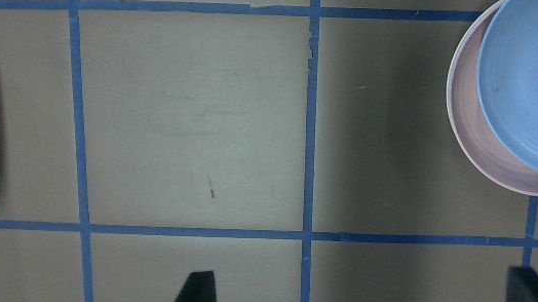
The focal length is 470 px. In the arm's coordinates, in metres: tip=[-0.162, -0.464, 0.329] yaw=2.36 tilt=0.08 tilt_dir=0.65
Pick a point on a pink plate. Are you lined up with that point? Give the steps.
Pink plate: at (481, 147)
Going straight down, the gripper lands at: (336, 104)
Offset right in the picture ≈ 0.149 m
Offset up in the picture ≈ -0.044 m
Picture right, in the arm's axes = (cos(yaw), sin(yaw)) = (cos(2.36), sin(2.36)) = (-0.710, 0.704)
Picture up, in the arm's axes = (-sin(yaw), cos(yaw)) = (-0.704, -0.710)
Move = offset right · picture right + offset up · picture up = 0.149 · (-0.710, 0.704) + (-0.044) · (-0.704, -0.710) = (-0.075, 0.136) m
New position = tip + move = (-0.162, -0.464) + (-0.075, 0.136) = (-0.237, -0.328) m
Length of the move = √((-0.075)² + 0.136²) = 0.155 m
Lined up (within 0.02 m)? 0.155 ≥ 0.02, so no
